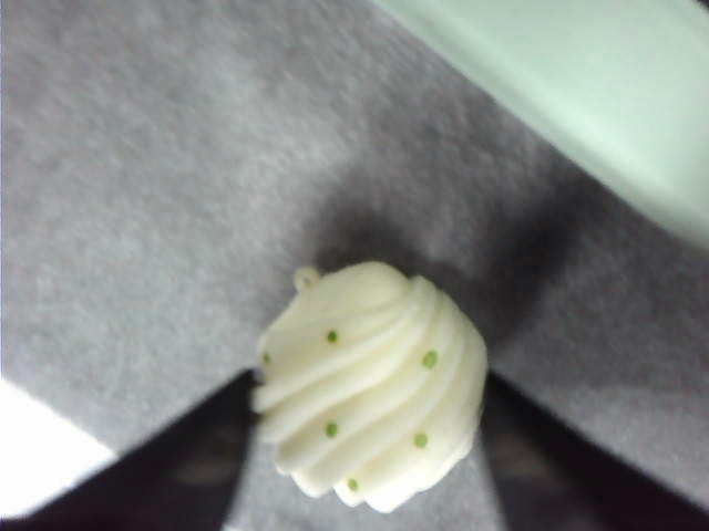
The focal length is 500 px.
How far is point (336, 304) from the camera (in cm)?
10.2
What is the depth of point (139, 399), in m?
0.141
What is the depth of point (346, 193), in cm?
11.4
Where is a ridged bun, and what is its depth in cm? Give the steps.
Pixel: (372, 382)
Edges: (344, 501), (392, 267)
Apparent span = √((392 − 344)² + (501 − 267)²) = 239 px
True span ≈ 4.9 cm
Depth = focal length × true span / apparent span = 500 × 4.9 / 239 = 10.3 cm
